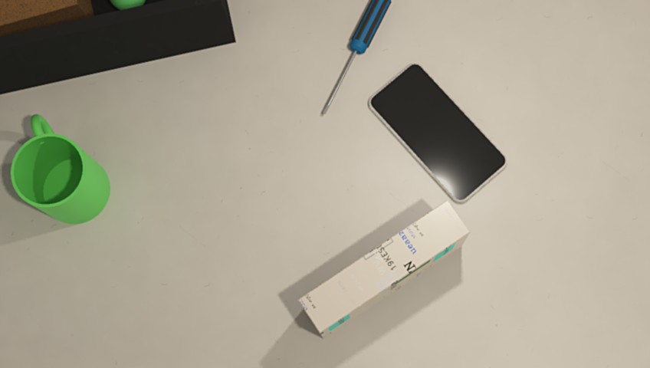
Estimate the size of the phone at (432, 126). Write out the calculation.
Real size ~ 15.1 cm
Edges: (391, 80), (484, 184)
Size in pixels = sqrt((484 - 391)**2 + (184 - 80)**2) = 140 px
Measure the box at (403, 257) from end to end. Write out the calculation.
Real size ~ 17.4 cm
Edges: (310, 319), (461, 219)
Size in pixels = sqrt((461 - 310)**2 + (319 - 219)**2) = 181 px
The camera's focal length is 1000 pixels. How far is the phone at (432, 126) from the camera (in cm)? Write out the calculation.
Distance from the camera = focal length * real size / size in pixels = 1000 * 15.1 / 140 = 107.9 cm
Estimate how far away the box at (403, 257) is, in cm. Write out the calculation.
Distance from the camera = focal length * real size / size in pixels = 1000 * 17.4 / 181 = 96.1 cm
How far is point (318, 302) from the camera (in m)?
0.96
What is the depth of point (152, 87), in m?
1.11
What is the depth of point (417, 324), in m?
1.04
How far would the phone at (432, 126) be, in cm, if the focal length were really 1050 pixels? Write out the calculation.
Distance from the camera = focal length * real size / size in pixels = 1050 * 15.1 / 140 = 113.2 cm
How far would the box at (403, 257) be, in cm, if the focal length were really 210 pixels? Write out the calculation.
Distance from the camera = focal length * real size / size in pixels = 210 * 17.4 / 181 = 20.2 cm
